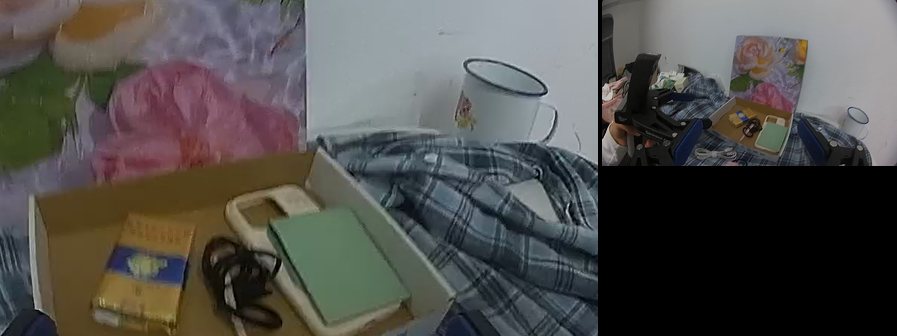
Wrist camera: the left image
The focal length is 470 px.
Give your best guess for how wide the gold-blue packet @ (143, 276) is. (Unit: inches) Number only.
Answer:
2.1
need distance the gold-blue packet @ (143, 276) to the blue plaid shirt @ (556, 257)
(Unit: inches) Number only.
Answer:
12.7
